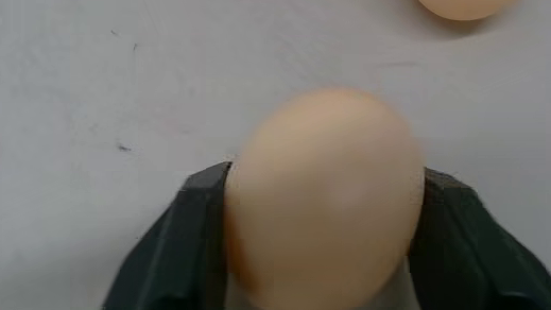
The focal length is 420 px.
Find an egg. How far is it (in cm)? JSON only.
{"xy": [324, 186], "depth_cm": 7.5}
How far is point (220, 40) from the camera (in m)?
0.120
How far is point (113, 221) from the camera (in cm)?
9.4
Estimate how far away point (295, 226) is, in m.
0.076
